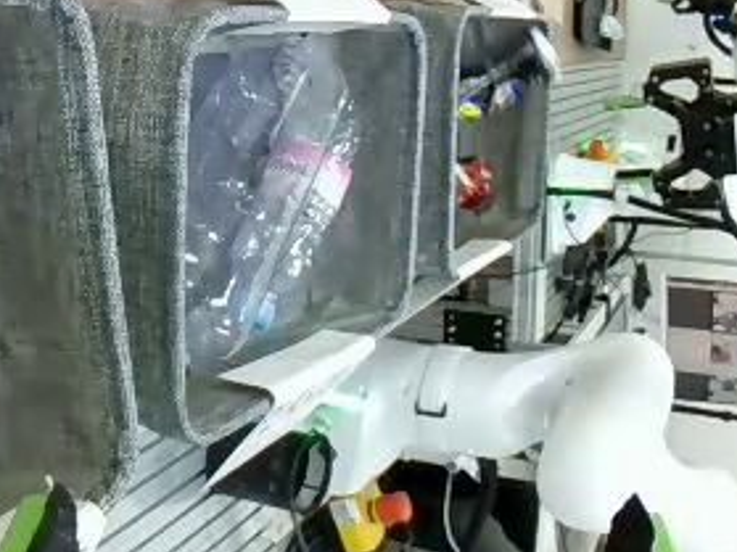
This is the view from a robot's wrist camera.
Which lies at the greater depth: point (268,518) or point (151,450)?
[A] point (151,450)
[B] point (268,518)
B
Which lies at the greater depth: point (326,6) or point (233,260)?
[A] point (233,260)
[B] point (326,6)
A
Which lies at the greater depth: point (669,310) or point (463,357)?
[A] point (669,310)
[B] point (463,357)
A
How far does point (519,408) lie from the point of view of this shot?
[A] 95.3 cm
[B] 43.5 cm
A
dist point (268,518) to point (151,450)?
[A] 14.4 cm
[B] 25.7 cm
B
